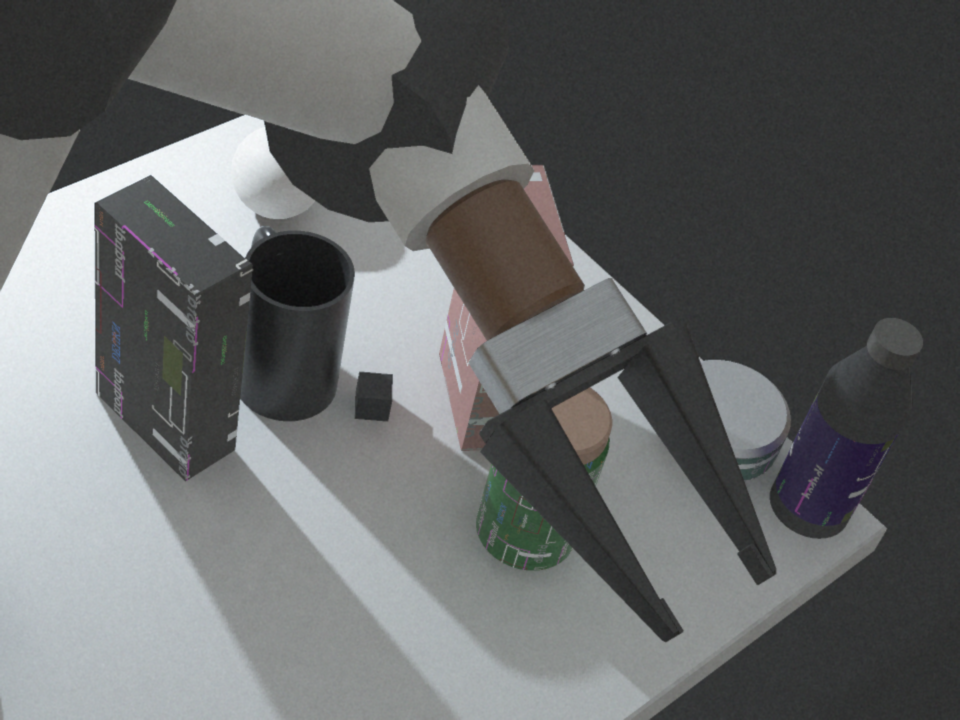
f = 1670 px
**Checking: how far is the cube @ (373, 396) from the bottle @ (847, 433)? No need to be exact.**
About 302 millimeters apart.

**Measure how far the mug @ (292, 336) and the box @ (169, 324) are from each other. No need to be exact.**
roughly 95 millimeters

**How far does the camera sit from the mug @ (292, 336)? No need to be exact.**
Somewhere near 1027 millimeters.

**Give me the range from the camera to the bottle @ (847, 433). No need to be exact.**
Maybe 1022 millimeters.

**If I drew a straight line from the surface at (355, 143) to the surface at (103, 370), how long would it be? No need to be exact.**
389 millimeters

